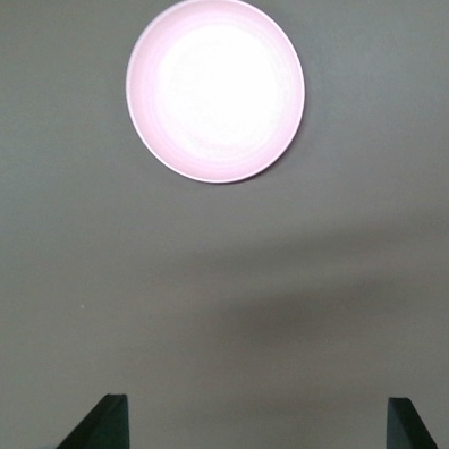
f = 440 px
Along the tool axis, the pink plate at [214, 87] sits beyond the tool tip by thirty-five centimetres.
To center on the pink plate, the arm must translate left.
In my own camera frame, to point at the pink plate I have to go up.
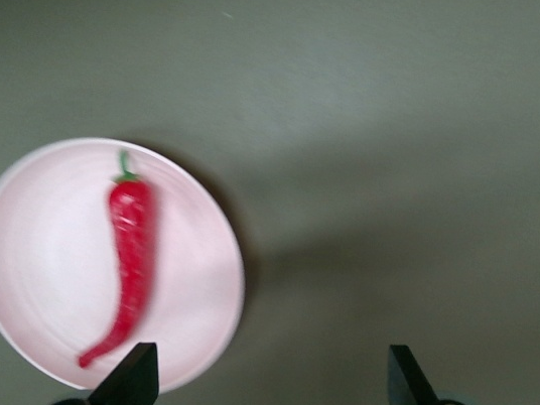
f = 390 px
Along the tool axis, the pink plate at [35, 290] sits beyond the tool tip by fourteen centimetres.
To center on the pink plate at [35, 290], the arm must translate left.
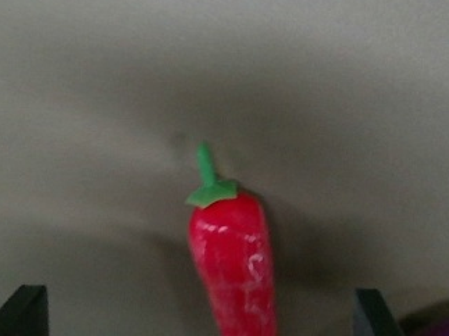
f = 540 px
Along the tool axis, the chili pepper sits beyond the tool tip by five centimetres.
